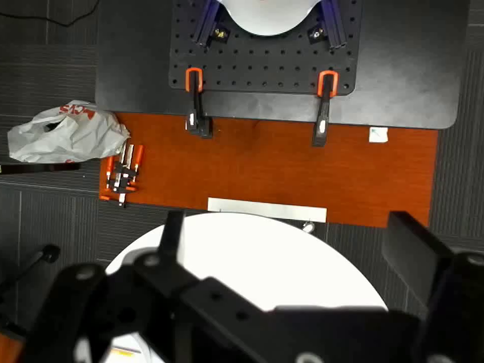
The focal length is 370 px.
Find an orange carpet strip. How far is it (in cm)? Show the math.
Position in the image: (262, 161)
Opposite edges: (140, 164), (433, 180)
Size in pixels = √((433 - 140)² + (180 - 164)²) = 293 px
Real size ≈ 111.1 cm
Depth = focal length · real size / size in pixels = 370 · 111.1 / 293 = 140.3 cm
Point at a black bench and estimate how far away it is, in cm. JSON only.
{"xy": [136, 70], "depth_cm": 66.2}
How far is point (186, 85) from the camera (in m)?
0.631
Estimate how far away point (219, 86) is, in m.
0.626
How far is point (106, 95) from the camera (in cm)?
67.8
